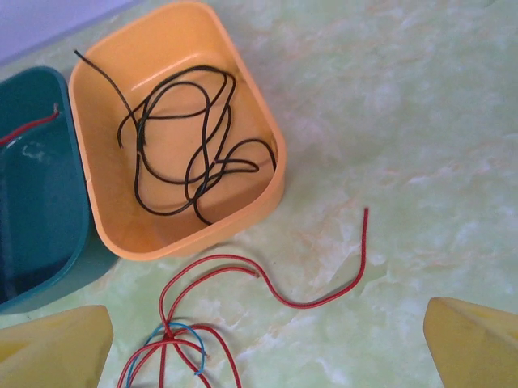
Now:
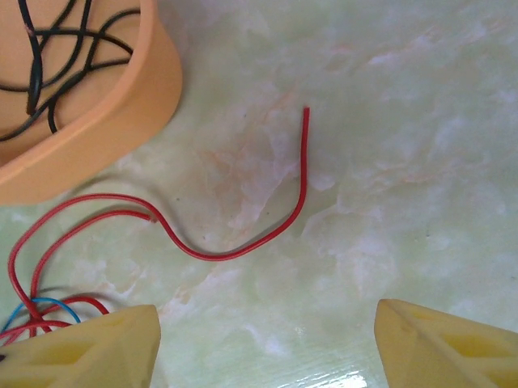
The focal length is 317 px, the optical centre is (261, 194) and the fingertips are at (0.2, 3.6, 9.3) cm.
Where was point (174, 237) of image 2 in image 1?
[271, 289]
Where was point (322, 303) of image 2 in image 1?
[375, 347]
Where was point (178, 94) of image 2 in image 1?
[281, 194]
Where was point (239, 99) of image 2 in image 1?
[320, 199]
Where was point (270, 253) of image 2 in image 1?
[338, 306]
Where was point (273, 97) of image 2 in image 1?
[343, 199]
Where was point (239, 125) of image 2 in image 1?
[320, 216]
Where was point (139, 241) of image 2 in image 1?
[245, 289]
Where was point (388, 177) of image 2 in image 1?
[424, 259]
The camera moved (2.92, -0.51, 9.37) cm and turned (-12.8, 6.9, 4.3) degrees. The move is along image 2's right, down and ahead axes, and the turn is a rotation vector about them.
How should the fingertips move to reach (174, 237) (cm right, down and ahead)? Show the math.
Same point in image 1: (271, 289)
Lens distortion: small
With the camera's turn undone = (271, 289) rotated by (12.8, -6.9, -4.3) degrees = (237, 216)
Shift in x = 237 - 174 = 63 px
Pixels from centre = 237 - 261 = -24 px
Depth = (focal length * move right - pixels from centre * move ahead) / shift = (317 * 2.92 - (-24) * 9.37) / 63 = (925.64 - (-224.88)) / 63 = 1150.52 / 63 = 18.3 cm
Right of the camera = (x - centre x) * depth / focal length = (174 - 261) * 18.3 / 317 = -5.0 cm
Down from the camera = (y - centre y) * depth / focal length = (237 - 194) * 18.3 / 317 = 2.5 cm
From the fingertips = (right, down, depth) - fingertips = (-5.0, 2.5, 18.3) - (0.2, 3.6, 9.3) = (-5.2, -1.1, 9.0) cm
Is that point where the fingertips would close? no
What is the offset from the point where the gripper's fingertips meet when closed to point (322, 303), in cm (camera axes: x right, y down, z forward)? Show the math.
Same point in image 1: (375, 347)
Lens distortion: small
With the camera's turn undone = (375, 347) rotated by (12.8, -6.9, -4.3) degrees = (334, 257)
Shift in y = 257 - 303 = -46 px
Pixels from centre = 257 - 194 = 63 px
Depth = (focal length * move down - pixels from centre * move ahead) / shift = (317 * (-0.51) - 63 * 9.37) / (-46) = (-161.67 - 590.31) / (-46) = -751.98 / (-46) = 16.3 cm
Right of the camera = (x - centre x) * depth / focal length = (322 - 261) * 16.3 / 317 = 3.1 cm
Down from the camera = (y - centre y) * depth / focal length = (303 - 194) * 16.3 / 317 = 5.6 cm
From the fingertips = (right, down, depth) - fingertips = (3.1, 5.6, 16.3) - (0.2, 3.6, 9.3) = (2.9, 2.0, 7.0) cm
Is that point where the fingertips would close? no
